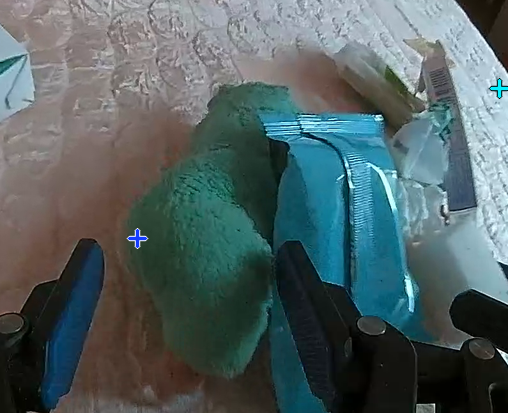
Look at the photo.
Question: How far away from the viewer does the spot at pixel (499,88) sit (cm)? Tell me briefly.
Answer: Depth: 39.7 centimeters.

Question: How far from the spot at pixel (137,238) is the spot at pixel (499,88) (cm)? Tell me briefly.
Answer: Around 46.1 centimeters, point to point.

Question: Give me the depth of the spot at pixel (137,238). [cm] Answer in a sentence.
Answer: It's about 12.1 centimeters away.

